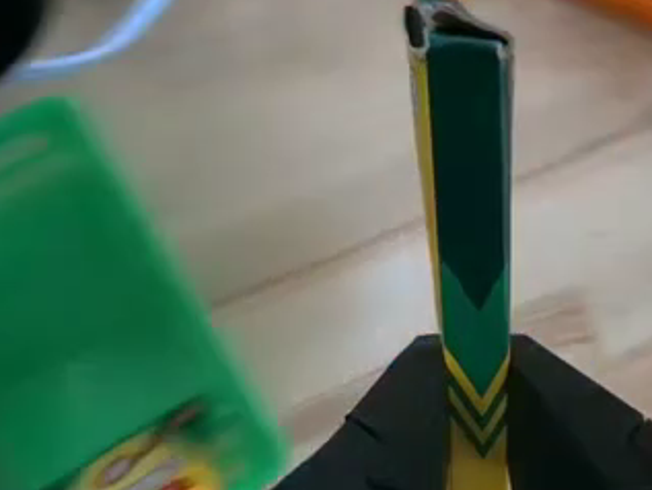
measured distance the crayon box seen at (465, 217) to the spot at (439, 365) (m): 0.021
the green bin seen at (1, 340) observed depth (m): 0.278
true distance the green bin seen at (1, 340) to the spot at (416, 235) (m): 0.172
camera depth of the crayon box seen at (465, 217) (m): 0.082
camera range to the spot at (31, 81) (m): 0.274
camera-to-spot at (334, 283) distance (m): 0.290
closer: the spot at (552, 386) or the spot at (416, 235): spot at (552, 386)
